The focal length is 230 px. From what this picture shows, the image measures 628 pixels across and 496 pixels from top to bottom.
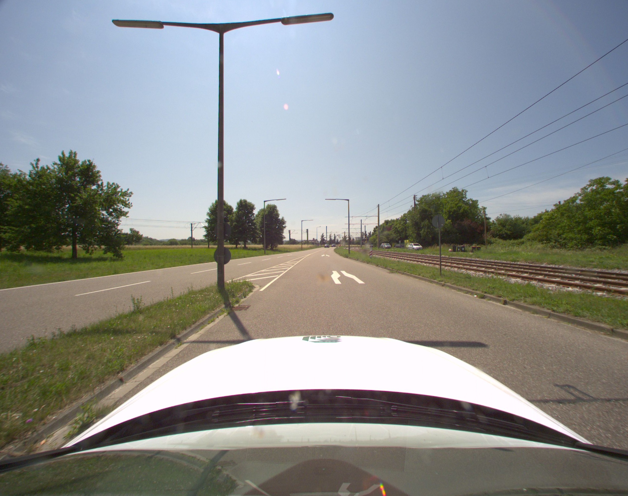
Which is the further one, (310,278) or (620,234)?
(620,234)

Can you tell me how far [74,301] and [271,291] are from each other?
5.63 metres

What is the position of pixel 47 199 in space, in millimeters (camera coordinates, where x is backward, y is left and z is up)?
(-20975, 24209, 4156)

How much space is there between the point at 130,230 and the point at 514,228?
87.3m

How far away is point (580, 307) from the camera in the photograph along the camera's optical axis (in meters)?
4.83

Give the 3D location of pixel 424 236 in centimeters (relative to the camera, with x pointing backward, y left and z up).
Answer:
(-4585, -2073, 188)

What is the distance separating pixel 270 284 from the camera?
9669 mm

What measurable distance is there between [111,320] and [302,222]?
64533mm

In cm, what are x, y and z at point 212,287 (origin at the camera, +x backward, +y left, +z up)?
(-793, 357, -135)

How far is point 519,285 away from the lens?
691cm

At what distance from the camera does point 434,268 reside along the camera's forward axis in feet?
40.9

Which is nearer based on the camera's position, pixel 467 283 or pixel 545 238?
pixel 467 283

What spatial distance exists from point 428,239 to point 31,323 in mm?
48694

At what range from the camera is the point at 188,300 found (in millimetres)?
6035

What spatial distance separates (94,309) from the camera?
19.6 ft

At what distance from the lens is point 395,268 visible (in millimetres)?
14284

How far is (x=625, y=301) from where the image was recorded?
16.5 feet

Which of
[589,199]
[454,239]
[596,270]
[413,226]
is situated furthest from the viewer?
[413,226]

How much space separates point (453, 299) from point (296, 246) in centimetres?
6890

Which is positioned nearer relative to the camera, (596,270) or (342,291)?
(342,291)

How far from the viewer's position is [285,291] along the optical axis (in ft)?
26.6

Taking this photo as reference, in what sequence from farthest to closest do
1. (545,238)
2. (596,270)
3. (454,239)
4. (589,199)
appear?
1. (454,239)
2. (545,238)
3. (589,199)
4. (596,270)

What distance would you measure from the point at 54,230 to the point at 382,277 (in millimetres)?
28551
